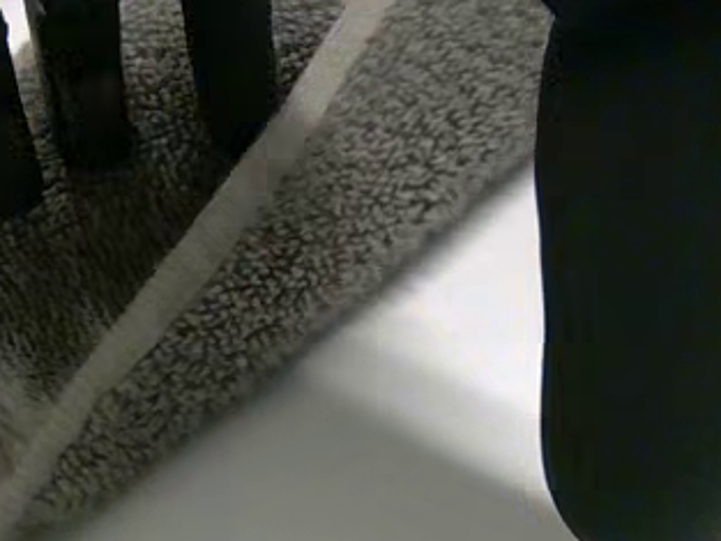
**Question:** Depth of the spot at (397, 521) from the viewer in centimeters? Leave out the unit.
**Answer:** 29.6

**Question:** From the viewpoint of this shot, is the spot at (388, 475) under 76 centimetres away? True or false?
**Answer:** true

**Question:** Checking: how far is the spot at (348, 390) from my camera right now in centimeters? Leave out the unit.
**Answer:** 33.9

**Question:** What's the camera depth reading for the spot at (348, 362) in centimeters? Leave out the unit.
**Answer:** 34.8

**Question:** Range to the spot at (100, 516) in centimeters? Leave out the unit.
**Answer:** 30.1

**Question:** How far off is the spot at (436, 521) from whoever took this picture in centimeters? Leave out the unit.
**Answer:** 29.6

**Question:** I want to know how far the spot at (397, 521) is from the spot at (436, 521). (Unit: centimeters) Leave out the unit.
**Answer:** 1.3

**Question:** How far is the spot at (312, 468) located from the spot at (348, 362) in centimeters? Leave out the unit.
**Answer:** 5.0

